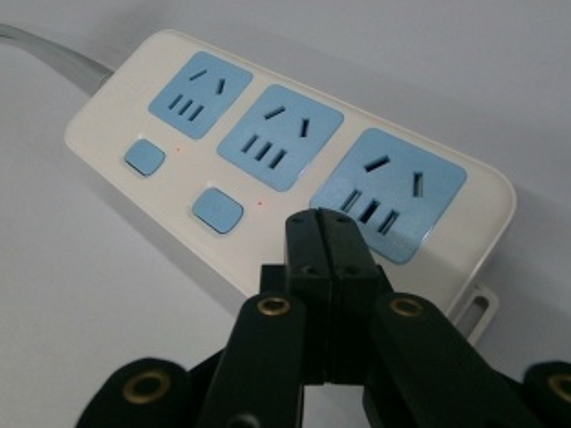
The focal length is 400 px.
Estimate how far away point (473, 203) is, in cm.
10.7
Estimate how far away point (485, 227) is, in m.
0.104
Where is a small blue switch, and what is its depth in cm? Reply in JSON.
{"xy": [218, 209], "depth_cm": 12.9}
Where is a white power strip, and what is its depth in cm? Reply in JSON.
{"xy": [229, 149], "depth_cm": 13.8}
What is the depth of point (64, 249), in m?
0.179
